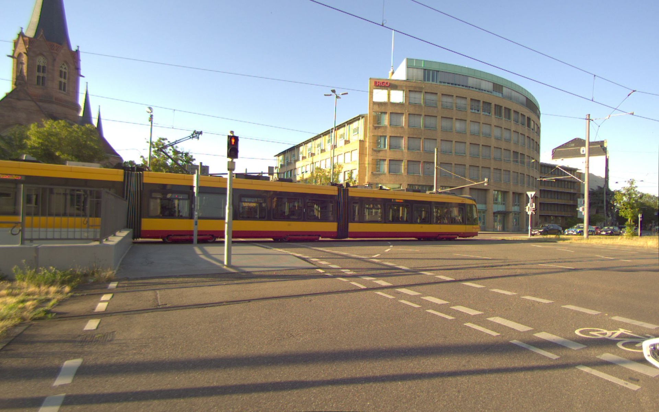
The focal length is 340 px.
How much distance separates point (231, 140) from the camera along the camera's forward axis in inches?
324

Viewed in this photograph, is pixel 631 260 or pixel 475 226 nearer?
pixel 631 260

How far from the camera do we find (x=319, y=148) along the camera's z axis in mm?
76685

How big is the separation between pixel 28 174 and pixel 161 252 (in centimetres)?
856

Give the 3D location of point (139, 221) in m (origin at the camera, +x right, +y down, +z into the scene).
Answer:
(-8.90, 0.56, 15.66)

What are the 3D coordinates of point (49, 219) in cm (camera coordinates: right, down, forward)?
(-1166, 42, 1397)

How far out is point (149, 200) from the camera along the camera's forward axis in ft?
51.8

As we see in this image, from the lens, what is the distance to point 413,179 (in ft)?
172

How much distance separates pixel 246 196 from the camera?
17.9m

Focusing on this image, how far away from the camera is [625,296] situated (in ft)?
20.7

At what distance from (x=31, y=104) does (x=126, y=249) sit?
83296 mm

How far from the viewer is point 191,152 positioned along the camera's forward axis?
51781 mm

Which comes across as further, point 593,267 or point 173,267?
point 593,267

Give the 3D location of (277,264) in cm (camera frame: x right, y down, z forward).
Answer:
(-143, 142, 888)

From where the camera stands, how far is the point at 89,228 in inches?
533

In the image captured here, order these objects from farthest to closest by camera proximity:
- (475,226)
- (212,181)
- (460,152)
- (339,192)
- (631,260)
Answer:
(460,152) > (475,226) > (339,192) > (212,181) > (631,260)

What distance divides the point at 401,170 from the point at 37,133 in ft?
175

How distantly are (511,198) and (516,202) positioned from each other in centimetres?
266

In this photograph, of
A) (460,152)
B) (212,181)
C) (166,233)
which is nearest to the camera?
(166,233)

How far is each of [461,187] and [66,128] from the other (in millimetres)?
62918

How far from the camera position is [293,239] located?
1898 centimetres

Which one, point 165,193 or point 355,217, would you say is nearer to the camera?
point 165,193

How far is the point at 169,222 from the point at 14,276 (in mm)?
10419
